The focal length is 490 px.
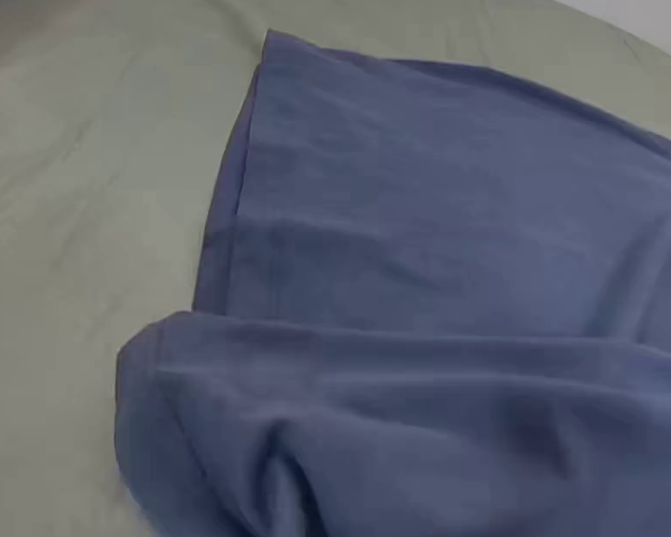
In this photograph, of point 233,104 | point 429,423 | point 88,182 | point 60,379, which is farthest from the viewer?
point 233,104

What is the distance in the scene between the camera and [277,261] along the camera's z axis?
0.635 ft

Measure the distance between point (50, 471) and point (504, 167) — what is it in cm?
27.2

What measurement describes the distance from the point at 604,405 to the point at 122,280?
0.190 m

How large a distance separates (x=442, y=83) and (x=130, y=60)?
8.39 inches

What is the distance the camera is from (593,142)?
34.3cm

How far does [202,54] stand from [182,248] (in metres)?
0.197

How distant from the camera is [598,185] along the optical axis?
29.9cm

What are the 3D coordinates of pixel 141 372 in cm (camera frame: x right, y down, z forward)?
(-6.1, 3.1, 14.3)

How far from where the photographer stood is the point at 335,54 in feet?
1.123

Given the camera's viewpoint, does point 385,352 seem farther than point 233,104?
No

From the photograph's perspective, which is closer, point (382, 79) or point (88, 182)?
point (88, 182)

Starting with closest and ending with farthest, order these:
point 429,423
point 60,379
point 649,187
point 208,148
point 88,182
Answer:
point 60,379, point 429,423, point 88,182, point 208,148, point 649,187

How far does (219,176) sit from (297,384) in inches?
4.37

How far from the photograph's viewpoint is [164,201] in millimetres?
205

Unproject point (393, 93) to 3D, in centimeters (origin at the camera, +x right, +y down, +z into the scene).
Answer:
(3.8, -11.4, 31.2)

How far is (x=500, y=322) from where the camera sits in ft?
0.642

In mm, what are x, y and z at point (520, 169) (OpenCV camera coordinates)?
(110, -63, 285)

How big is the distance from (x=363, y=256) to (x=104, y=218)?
110 millimetres

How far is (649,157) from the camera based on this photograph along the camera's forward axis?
35.5 centimetres

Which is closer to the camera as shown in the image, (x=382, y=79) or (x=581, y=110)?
(x=382, y=79)

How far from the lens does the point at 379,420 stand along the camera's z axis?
6.15 inches

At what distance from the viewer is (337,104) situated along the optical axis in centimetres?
28.9
